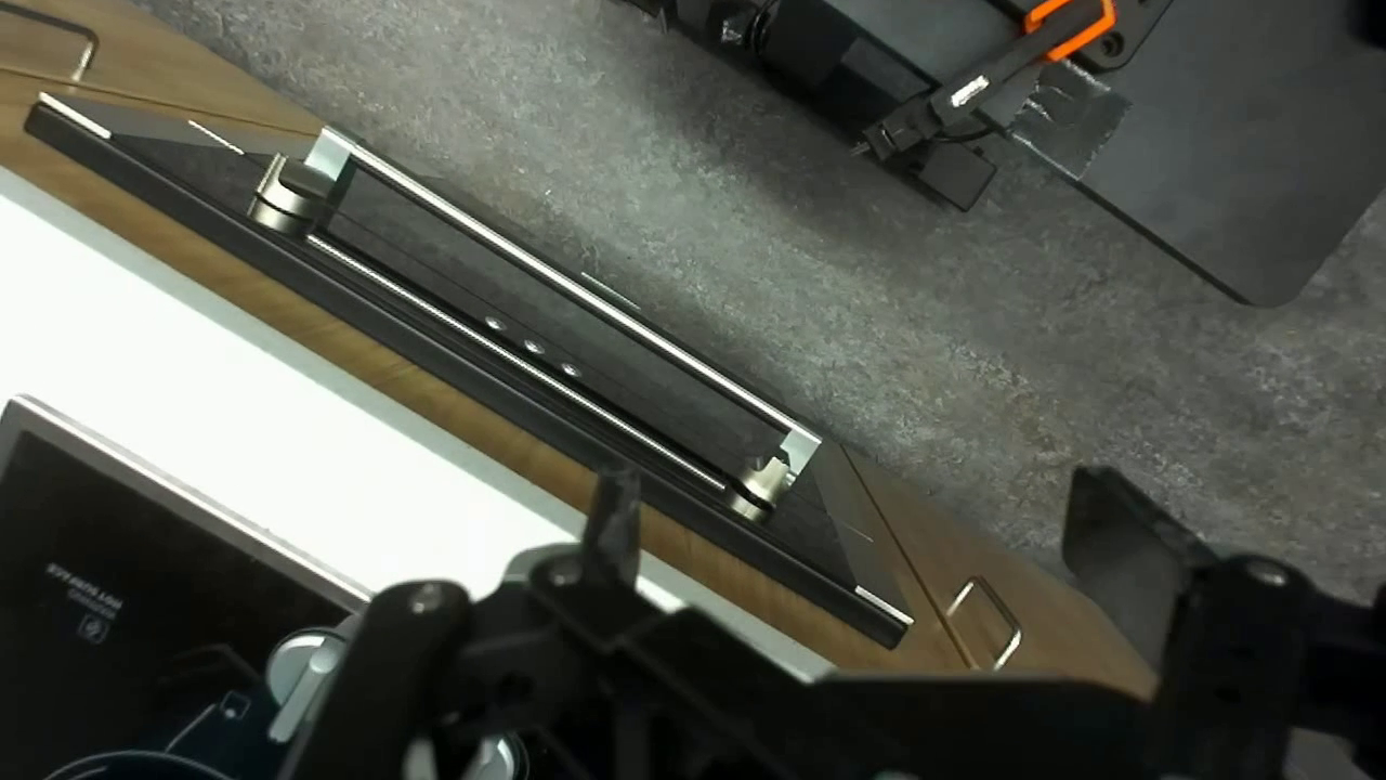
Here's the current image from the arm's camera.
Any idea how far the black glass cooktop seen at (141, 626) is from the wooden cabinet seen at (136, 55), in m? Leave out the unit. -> 0.686
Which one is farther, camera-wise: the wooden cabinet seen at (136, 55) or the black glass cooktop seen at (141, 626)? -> wooden cabinet
